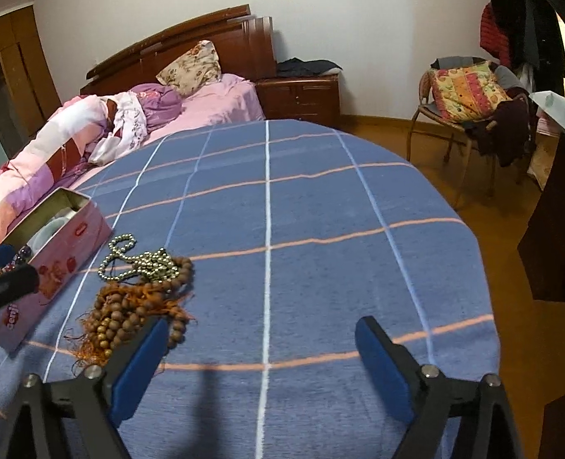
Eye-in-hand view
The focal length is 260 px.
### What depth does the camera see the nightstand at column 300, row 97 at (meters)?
1.485 m

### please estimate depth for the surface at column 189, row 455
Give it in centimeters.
8.6 cm

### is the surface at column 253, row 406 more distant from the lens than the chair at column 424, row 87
no

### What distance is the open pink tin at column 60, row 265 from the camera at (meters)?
0.183 m

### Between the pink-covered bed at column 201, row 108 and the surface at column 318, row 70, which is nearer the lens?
the pink-covered bed at column 201, row 108

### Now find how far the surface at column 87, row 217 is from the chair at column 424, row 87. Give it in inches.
58.6 in

